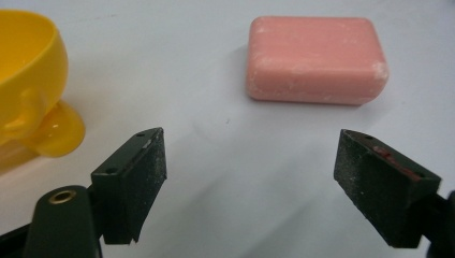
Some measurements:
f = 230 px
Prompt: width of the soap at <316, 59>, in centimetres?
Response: about 7.4 cm

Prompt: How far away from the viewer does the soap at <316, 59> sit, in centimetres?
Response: about 12.5 cm

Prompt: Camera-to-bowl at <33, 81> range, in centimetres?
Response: about 9.8 cm

